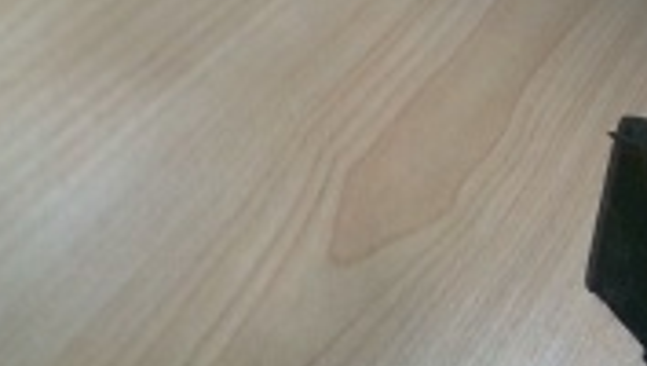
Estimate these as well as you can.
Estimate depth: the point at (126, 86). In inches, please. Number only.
7.0
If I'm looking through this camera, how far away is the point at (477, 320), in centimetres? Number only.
17.2
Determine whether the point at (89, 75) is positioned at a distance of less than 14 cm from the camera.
no
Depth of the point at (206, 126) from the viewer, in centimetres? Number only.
17.9
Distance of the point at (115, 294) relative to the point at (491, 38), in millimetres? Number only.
129
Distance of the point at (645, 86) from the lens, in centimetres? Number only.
23.0
